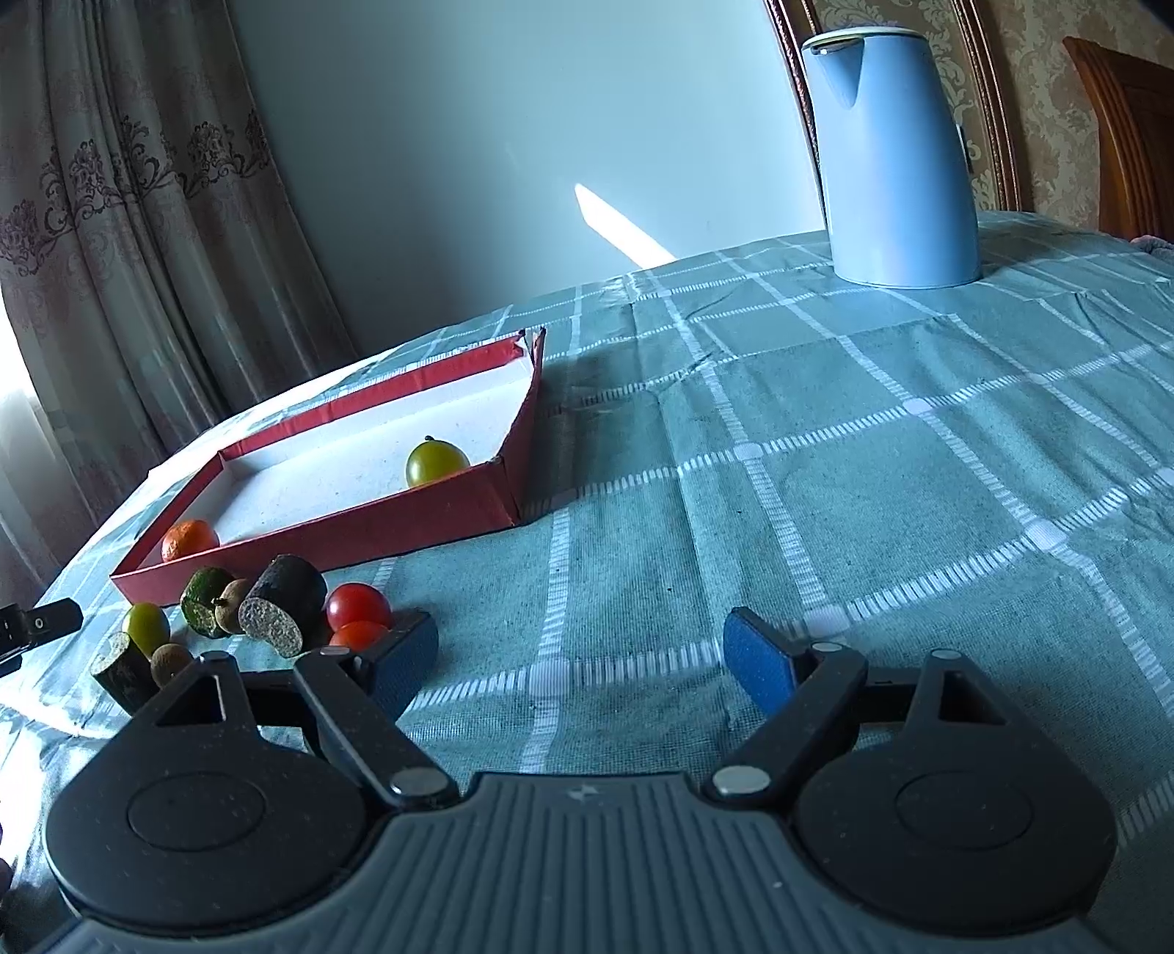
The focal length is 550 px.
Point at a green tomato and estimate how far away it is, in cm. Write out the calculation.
Position in the image: (438, 459)
Edges: (406, 466), (458, 449)
Apparent size = √((458 - 406)² + (466 - 449)²) = 55 px
Real size ≈ 2.9 cm
Depth = focal length × real size / apparent size = 550 × 2.9 / 55 = 29.0 cm
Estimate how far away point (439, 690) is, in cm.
17.9
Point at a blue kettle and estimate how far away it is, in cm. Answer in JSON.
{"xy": [894, 170], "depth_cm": 32.9}
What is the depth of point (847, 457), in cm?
21.7
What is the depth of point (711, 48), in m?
0.768
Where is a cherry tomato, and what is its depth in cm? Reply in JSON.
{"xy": [356, 601], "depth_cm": 20.4}
